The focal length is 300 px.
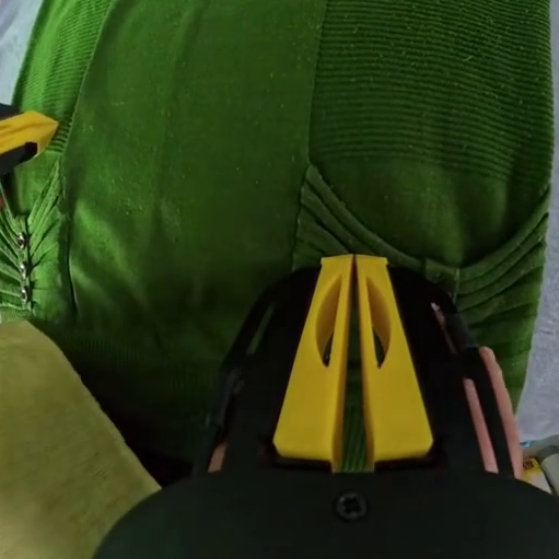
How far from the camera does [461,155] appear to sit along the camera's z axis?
15.1 centimetres

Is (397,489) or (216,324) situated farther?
(216,324)

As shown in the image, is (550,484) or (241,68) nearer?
(241,68)

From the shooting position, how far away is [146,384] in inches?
10.14

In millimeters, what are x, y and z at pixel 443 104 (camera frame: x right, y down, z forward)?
(95, -109, 148)

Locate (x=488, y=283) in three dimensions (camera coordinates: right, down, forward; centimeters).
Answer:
(12.6, 0.3, 15.5)

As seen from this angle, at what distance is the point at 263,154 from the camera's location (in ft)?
0.611

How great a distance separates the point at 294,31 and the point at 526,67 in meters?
0.159

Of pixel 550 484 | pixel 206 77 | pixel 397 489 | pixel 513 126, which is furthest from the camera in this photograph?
pixel 550 484

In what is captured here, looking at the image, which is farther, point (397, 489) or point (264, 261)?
point (264, 261)

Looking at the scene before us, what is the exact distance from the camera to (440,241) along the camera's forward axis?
0.536 ft

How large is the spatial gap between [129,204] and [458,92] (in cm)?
24.5

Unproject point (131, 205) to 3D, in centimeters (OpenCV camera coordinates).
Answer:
(-11.6, -5.5, 22.3)

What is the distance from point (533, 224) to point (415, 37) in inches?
5.65

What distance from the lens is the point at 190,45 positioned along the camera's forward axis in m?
0.188

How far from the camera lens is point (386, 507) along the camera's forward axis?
0.140ft

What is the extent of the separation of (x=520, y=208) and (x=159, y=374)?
29.9 cm

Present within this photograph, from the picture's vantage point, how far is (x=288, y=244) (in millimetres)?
191

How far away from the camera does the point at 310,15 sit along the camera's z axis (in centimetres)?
16.0

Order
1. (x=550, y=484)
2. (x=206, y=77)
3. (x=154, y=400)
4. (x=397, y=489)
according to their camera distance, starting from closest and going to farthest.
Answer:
(x=397, y=489), (x=206, y=77), (x=154, y=400), (x=550, y=484)

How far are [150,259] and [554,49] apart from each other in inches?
13.51

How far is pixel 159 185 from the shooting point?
21.3 cm

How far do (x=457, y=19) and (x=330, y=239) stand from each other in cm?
17.6
